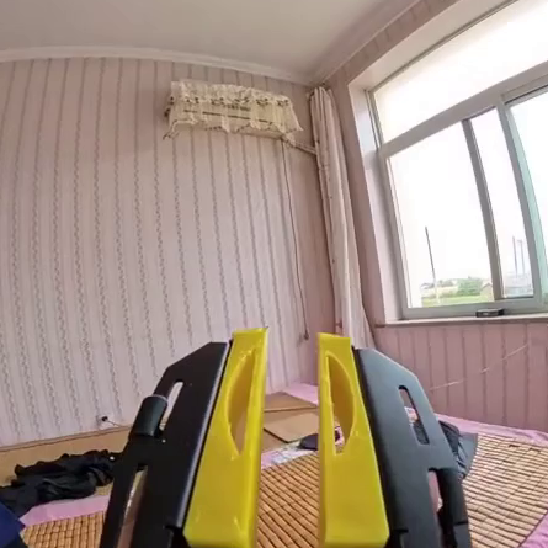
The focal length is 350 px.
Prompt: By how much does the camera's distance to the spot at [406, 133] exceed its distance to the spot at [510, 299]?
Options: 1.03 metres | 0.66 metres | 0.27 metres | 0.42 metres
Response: 0.66 metres

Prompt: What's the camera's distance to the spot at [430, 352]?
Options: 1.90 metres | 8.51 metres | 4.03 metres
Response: 1.90 metres

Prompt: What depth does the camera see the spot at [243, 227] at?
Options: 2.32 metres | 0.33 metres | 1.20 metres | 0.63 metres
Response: 2.32 metres

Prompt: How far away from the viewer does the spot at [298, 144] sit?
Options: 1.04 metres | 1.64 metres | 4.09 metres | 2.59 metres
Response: 2.59 metres

